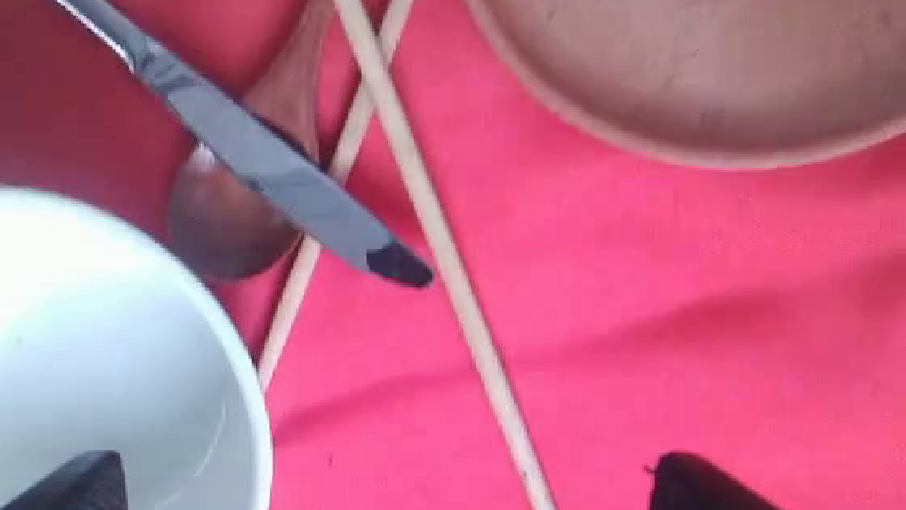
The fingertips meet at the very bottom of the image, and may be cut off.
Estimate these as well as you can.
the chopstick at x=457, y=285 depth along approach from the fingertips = 11.3 cm
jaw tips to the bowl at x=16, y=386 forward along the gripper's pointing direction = 11.8 cm
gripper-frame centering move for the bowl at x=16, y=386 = left by 11.0 cm; down by 4.1 cm
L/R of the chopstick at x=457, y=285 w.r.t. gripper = right
